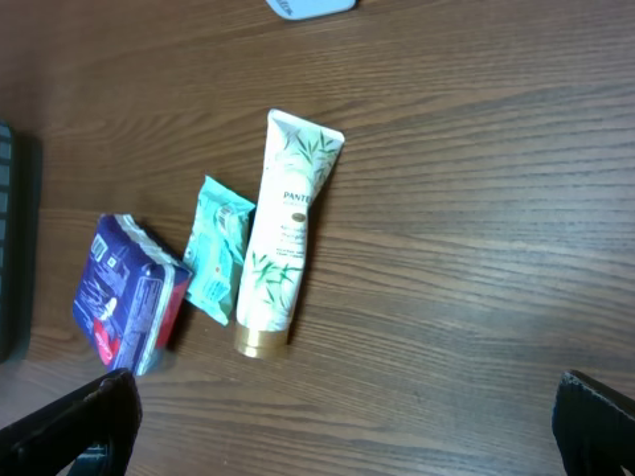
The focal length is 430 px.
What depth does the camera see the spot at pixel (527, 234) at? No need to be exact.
I'd say 12 inches.
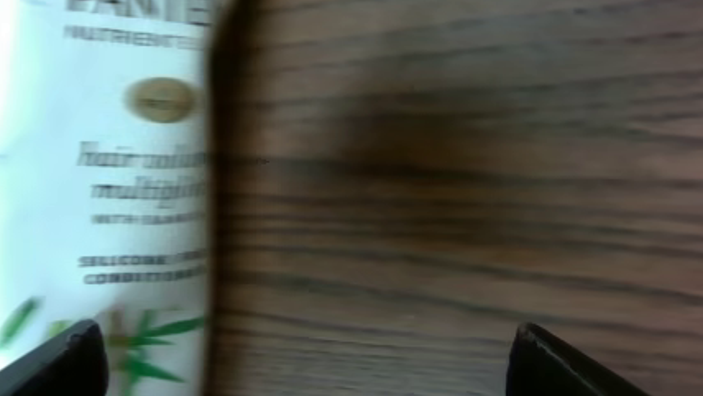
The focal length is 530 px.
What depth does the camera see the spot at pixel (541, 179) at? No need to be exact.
I'd say 5 inches.
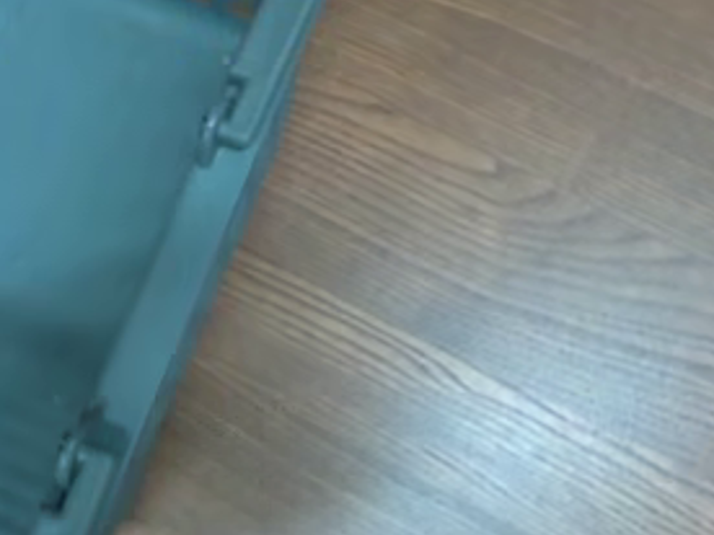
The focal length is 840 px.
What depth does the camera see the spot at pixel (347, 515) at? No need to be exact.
I'd say 19 inches.
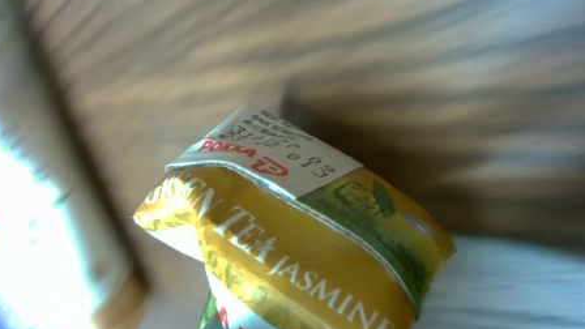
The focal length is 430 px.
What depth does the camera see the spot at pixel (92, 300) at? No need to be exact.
I'd say 8 inches.
